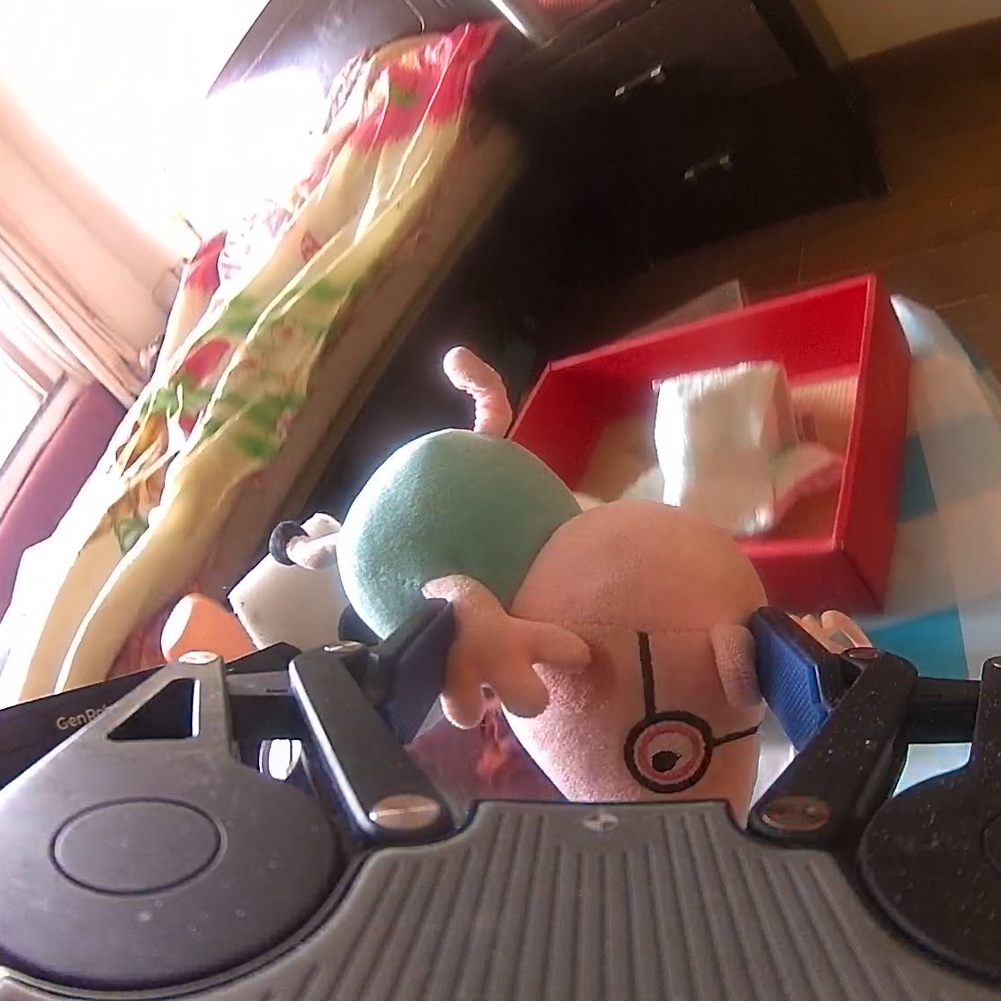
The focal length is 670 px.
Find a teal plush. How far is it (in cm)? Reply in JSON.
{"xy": [458, 500], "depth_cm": 14.5}
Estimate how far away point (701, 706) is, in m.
0.116
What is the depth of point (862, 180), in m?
0.955
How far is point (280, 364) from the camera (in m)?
0.763
